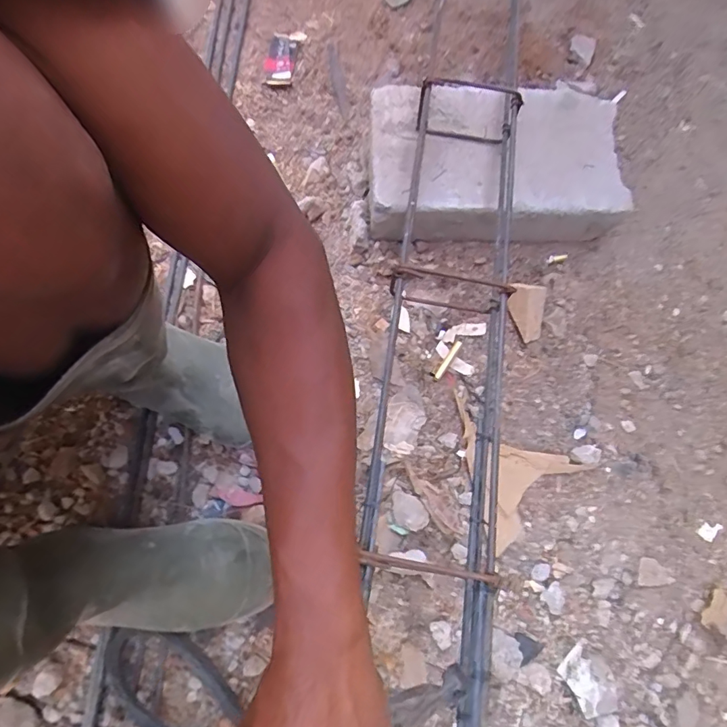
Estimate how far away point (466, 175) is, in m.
0.59
